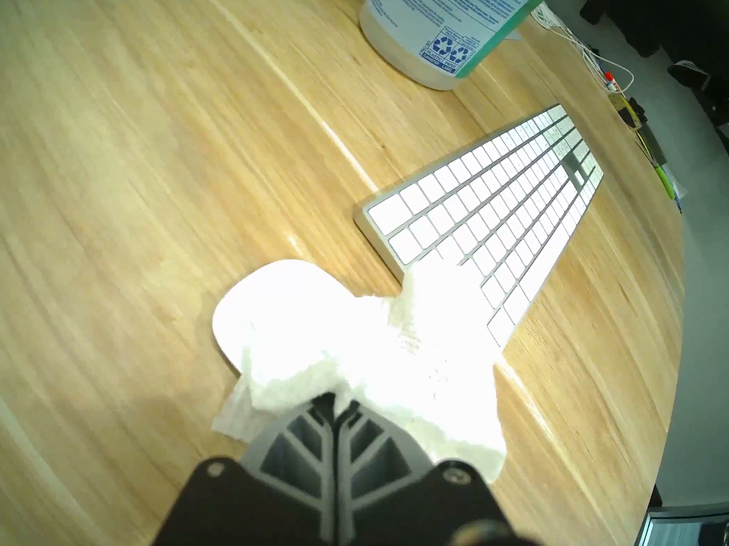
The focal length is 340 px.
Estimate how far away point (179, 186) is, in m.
0.141
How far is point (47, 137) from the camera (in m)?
0.120
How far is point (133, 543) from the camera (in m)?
0.098
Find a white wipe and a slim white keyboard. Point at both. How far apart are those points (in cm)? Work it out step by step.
White wipe: pixel (414, 356), depth ≈ 13.6 cm
Slim white keyboard: pixel (498, 210), depth ≈ 23.1 cm
Gap across the image ≈ 12.2 cm
Depth gap = 23.1 − 13.6 = 9.5 cm
Total distance = √(gap across the image² + depth gap²) = √(12.2² + 9.5²) = 15.5 cm
